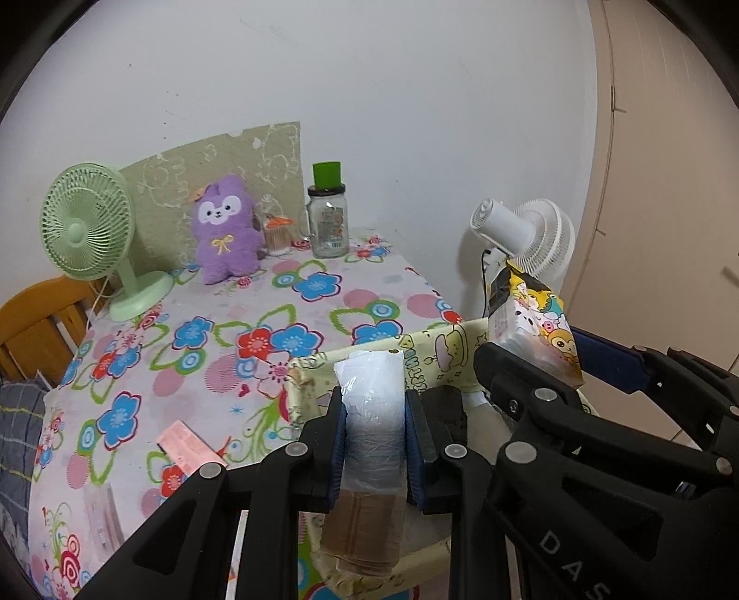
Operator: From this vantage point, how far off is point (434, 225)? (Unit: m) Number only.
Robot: 0.740
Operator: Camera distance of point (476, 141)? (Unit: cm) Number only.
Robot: 61.9
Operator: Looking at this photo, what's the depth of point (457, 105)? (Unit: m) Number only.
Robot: 0.542
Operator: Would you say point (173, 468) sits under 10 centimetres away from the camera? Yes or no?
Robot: No.
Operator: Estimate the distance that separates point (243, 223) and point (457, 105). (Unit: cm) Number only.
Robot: 59.1
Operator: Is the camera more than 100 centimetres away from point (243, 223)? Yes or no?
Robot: No.
